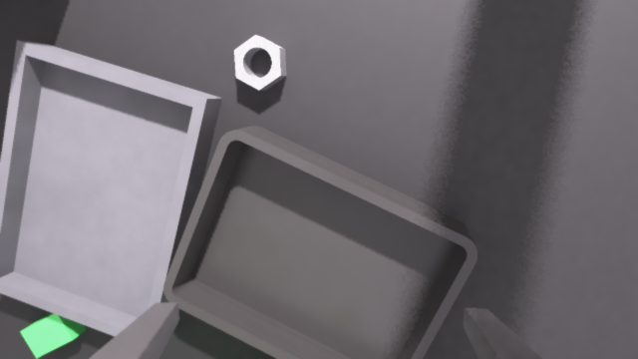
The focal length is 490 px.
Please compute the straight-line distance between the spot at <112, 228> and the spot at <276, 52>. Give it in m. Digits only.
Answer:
0.193
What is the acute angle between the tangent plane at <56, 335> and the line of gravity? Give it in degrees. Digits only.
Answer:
90
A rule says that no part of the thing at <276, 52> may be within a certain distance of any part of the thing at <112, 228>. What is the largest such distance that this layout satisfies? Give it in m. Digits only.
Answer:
0.022
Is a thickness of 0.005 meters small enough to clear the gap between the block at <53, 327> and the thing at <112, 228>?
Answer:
Yes
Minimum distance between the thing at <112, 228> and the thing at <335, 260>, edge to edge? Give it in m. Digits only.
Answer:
0.005
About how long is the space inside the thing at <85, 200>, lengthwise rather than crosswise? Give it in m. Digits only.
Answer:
0.183
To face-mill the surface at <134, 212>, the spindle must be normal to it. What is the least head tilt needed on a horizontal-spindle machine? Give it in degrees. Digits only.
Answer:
90
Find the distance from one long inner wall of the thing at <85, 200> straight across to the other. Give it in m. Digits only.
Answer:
0.132
